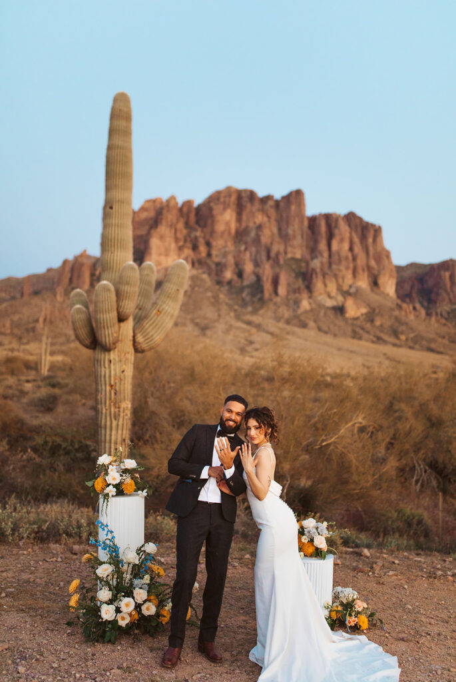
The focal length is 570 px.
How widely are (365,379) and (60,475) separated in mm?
8237

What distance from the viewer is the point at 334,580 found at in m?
6.00

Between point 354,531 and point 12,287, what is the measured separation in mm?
59060

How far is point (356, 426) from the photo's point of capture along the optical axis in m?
11.6

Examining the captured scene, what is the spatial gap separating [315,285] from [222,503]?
6600 cm

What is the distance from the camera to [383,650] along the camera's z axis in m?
4.13

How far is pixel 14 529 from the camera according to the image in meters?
6.98

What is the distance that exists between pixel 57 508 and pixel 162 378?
25.3 feet

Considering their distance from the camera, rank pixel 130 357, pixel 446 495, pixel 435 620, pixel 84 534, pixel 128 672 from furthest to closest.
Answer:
pixel 446 495 > pixel 130 357 > pixel 84 534 > pixel 435 620 > pixel 128 672

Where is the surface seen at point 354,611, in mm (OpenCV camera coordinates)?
(1000, 2135, 4520)

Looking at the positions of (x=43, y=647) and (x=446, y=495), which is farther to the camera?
(x=446, y=495)

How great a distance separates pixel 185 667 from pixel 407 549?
4.98 m

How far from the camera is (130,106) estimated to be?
986cm

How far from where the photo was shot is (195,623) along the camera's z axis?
14.3ft

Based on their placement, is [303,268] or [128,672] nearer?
[128,672]

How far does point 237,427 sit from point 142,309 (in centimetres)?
611

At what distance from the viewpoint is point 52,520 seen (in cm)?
725

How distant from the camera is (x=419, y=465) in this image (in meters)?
12.6

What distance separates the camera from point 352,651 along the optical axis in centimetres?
396

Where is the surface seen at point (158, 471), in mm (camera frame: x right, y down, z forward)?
(-1352, 2530, 11055)

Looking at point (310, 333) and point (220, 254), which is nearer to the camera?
point (310, 333)

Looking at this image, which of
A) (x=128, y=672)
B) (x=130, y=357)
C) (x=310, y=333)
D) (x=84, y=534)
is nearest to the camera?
(x=128, y=672)

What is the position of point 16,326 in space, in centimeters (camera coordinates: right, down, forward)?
(-1637, -111, 4434)
